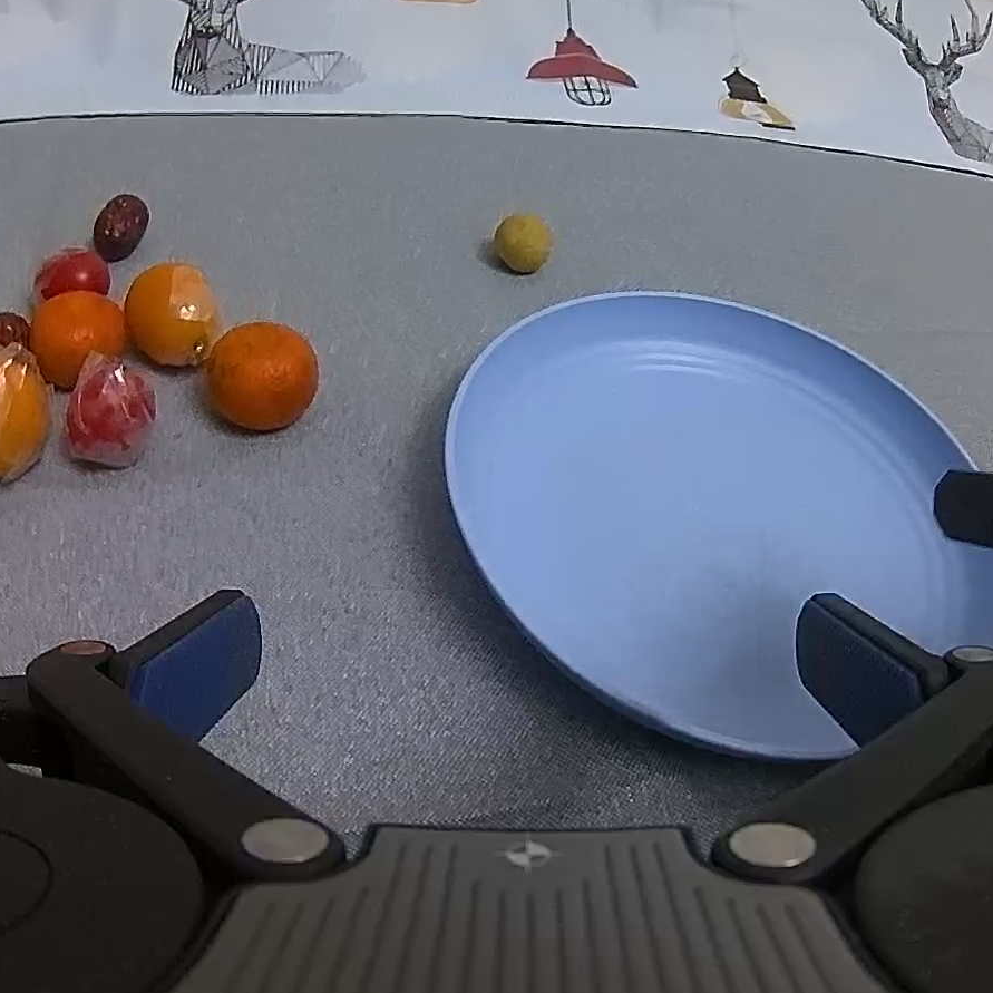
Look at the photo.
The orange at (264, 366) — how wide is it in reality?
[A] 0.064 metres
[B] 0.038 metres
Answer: [B]
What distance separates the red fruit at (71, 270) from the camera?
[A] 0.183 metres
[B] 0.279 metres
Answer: [B]
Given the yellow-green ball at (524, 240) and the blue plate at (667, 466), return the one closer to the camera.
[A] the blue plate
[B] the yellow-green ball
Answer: [A]
